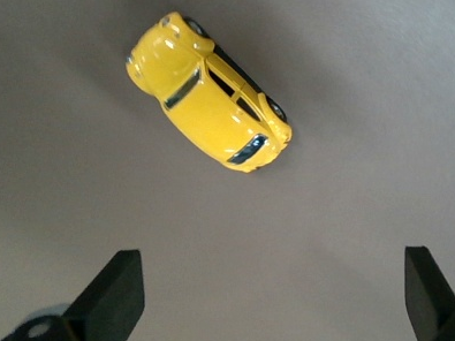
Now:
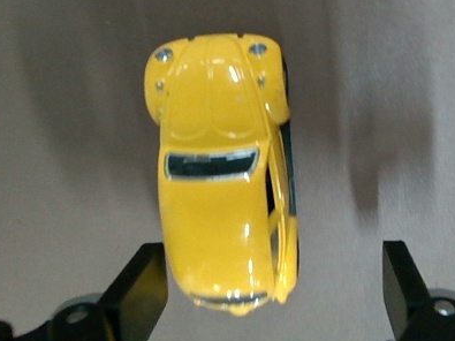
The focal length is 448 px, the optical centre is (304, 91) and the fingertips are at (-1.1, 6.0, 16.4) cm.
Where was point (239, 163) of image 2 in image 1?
[194, 78]
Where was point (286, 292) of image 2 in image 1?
[283, 139]
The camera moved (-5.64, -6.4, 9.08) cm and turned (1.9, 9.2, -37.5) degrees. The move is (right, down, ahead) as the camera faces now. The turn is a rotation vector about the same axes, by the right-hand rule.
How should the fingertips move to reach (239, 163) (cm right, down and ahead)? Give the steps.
Match in image 1: (194, 78)
Lens distortion: small
Corrected for the turn = (194, 78) rotated by (-1.9, -9.2, 37.5) degrees = (148, 1)
Shift in y = 1 − 163 = -162 px
Pixels from centre = 1 − 91 = -90 px
Depth = (focal length × move down − pixels from centre × move ahead) / shift = (448 × (-6.4) − (-90) × 9.08) / (-162) = (-2867.2 − (-817.2)) / (-162) = -2050 / (-162) = 12.7 cm
Right of the camera = (x − centre x) × depth / focal length = (239 − 304) × 12.7 / 448 = -1.8 cm
Down from the camera = (y − centre y) × depth / focal length = (163 − 91) × 12.7 / 448 = 2.0 cm
From the fingertips = (right, down, depth) − fingertips = (-1.8, 2.0, 12.7) − (-1.1, 6.0, 16.4) = (-0.7, -4.0, -3.7) cm
Would the fingertips close on that exact spot? no
